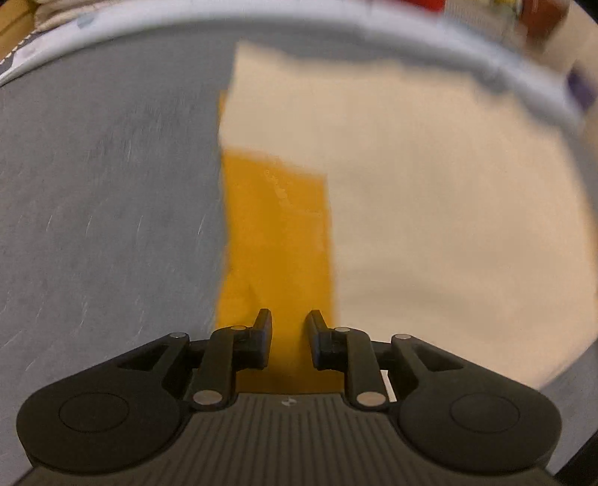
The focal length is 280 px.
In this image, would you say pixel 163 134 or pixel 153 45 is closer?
pixel 163 134

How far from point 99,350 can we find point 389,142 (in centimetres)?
32.5

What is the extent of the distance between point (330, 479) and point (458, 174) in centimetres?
32.1

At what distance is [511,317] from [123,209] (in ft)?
1.241

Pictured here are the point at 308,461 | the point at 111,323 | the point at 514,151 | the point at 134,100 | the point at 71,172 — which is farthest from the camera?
the point at 514,151

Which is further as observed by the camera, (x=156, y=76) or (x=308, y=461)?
(x=156, y=76)

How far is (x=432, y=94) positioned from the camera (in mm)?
333

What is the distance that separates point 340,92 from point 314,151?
0.383 feet

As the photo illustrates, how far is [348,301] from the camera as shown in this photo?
7.32 inches

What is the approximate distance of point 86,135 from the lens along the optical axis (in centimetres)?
24.0

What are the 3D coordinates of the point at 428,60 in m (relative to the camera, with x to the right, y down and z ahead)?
(0.283, -0.396, 0.427)

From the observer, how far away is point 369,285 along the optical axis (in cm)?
19.5

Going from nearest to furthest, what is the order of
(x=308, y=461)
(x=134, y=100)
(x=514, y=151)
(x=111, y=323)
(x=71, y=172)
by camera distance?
(x=308, y=461) < (x=111, y=323) < (x=71, y=172) < (x=134, y=100) < (x=514, y=151)

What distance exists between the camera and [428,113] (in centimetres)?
30.4

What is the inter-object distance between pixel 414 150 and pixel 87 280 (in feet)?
1.108

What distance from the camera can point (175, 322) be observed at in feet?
0.584

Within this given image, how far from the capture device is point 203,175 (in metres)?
0.231

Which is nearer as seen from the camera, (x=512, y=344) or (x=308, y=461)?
(x=308, y=461)

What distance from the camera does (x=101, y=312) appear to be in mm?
171

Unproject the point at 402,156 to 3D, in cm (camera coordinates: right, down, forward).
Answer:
(11.2, -9.5, 25.8)

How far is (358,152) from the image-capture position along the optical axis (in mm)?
249

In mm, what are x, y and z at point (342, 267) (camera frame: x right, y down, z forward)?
(36, 13, 196)

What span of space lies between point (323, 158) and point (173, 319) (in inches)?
7.25
